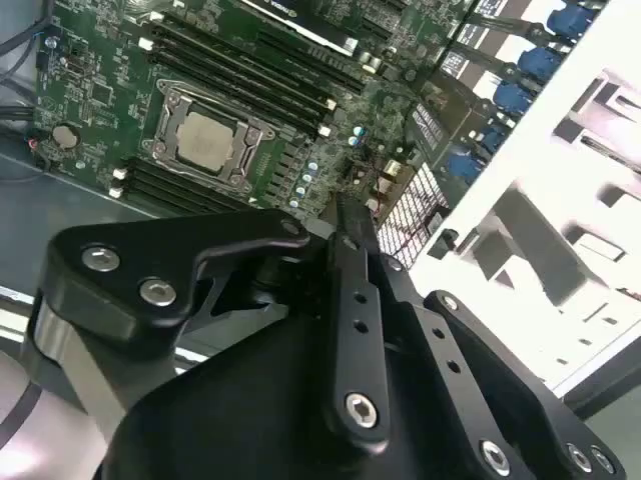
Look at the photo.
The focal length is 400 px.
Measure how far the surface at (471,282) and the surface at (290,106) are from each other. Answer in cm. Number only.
27.3
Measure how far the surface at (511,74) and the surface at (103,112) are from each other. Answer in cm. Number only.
31.2
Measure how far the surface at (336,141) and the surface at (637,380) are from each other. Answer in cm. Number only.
195.3
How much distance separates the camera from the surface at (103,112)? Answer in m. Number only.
0.334
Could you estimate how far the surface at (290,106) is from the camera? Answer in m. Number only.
0.325
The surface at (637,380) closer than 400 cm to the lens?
Yes
